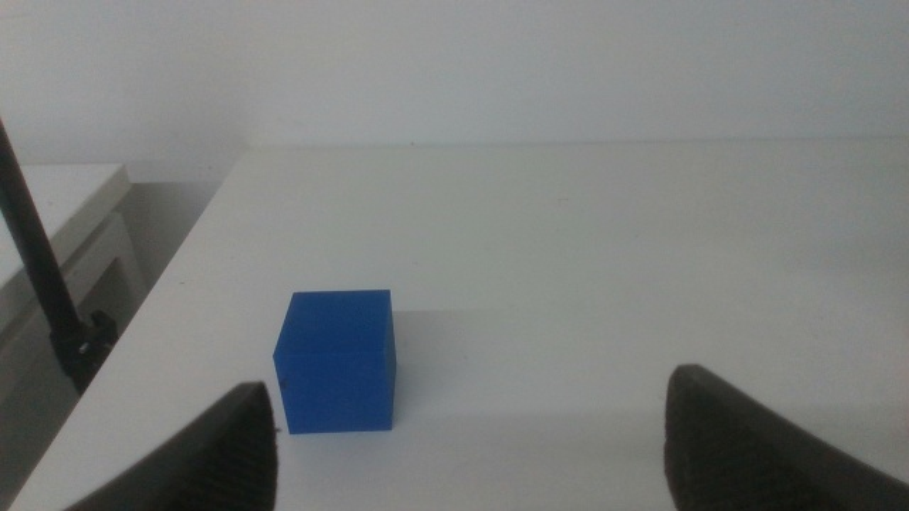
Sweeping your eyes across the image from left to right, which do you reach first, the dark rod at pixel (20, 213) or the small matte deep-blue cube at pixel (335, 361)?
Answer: the dark rod
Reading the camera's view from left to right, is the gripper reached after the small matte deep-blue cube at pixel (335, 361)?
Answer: yes
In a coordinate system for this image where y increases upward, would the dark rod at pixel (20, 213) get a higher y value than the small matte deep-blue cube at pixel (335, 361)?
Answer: yes
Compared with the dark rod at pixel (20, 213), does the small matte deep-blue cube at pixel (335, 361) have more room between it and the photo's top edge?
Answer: yes
